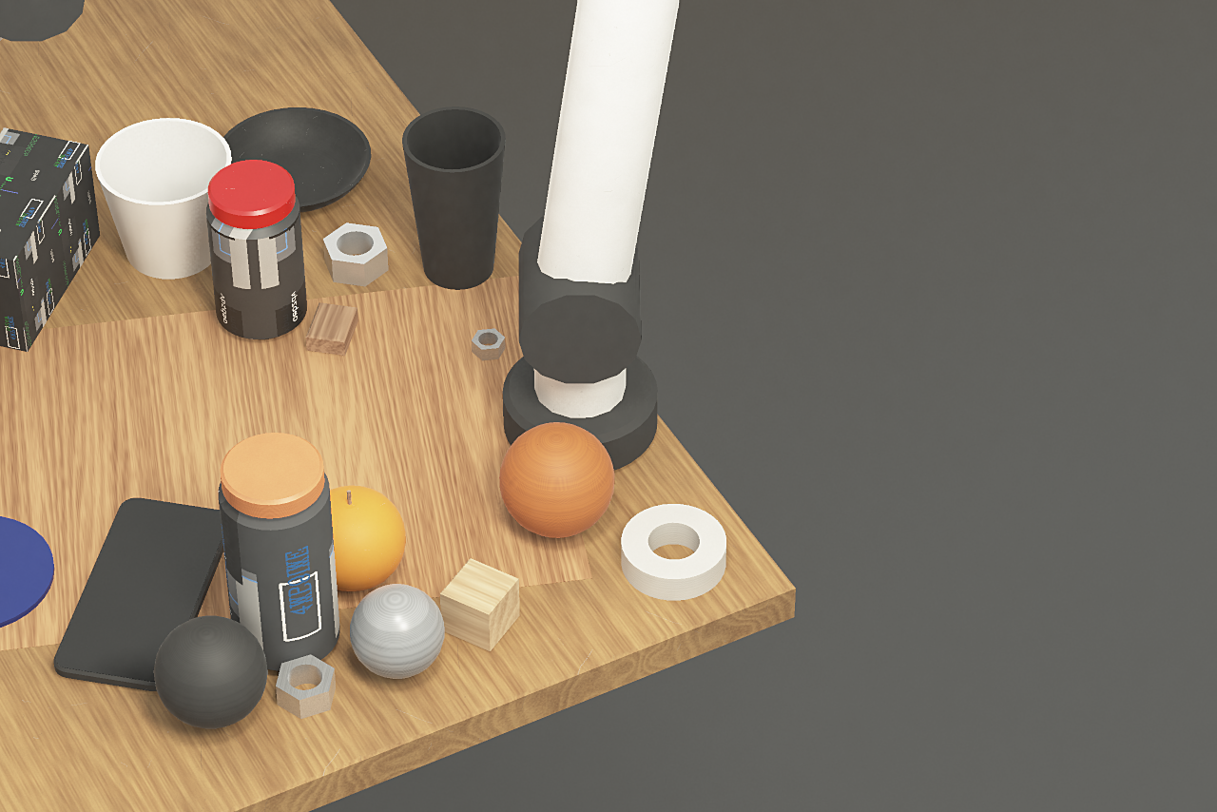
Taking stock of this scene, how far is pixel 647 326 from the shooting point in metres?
3.58

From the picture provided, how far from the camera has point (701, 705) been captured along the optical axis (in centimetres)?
322.0

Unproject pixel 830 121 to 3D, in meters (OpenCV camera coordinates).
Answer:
(0.229, -0.294, 3.803)

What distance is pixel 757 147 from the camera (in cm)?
377.2

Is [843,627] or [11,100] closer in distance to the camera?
[11,100]

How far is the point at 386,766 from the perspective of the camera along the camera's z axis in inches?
86.14

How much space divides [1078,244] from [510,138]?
59.2 centimetres

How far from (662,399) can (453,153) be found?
1.07 m

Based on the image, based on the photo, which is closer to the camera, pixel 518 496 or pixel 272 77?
pixel 518 496

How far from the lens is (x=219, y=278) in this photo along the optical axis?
2.40 metres

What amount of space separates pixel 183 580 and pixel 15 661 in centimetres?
11.4

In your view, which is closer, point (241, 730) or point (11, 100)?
point (241, 730)

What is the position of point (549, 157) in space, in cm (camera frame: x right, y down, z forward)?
(-6.1, -25.4, 376.1)

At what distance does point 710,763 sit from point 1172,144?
96.9 cm

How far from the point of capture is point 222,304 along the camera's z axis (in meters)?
2.42

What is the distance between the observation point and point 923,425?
11.400ft

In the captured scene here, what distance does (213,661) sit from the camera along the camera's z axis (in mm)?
2145
